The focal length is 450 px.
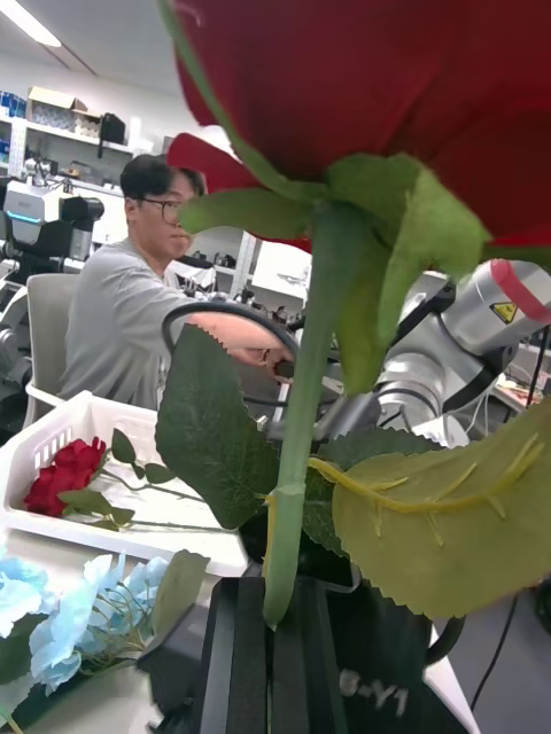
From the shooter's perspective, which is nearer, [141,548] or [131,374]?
[141,548]

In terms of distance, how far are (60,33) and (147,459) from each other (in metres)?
4.909

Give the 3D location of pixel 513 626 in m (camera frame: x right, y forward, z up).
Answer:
(0.988, 1.827, -1.068)

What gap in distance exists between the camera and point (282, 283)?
2.937m

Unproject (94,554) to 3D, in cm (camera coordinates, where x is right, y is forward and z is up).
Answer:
(-23.6, 59.4, -24.9)

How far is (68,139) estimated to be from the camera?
4.755 m

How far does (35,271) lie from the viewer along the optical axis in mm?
2126

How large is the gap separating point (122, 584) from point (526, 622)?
2033 millimetres

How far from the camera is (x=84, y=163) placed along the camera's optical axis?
4.837 metres

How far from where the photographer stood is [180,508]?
73.4cm

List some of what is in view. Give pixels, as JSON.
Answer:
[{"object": "stem", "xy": [301, 436]}]

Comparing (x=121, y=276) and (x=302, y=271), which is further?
(x=302, y=271)

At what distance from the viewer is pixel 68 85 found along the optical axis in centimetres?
476.7

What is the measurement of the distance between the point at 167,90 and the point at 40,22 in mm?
1284

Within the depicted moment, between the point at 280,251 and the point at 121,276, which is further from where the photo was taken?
the point at 280,251

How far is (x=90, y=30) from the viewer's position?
393.8 cm

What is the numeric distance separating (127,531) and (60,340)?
0.766 metres

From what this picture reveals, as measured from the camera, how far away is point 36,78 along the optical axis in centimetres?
464.2
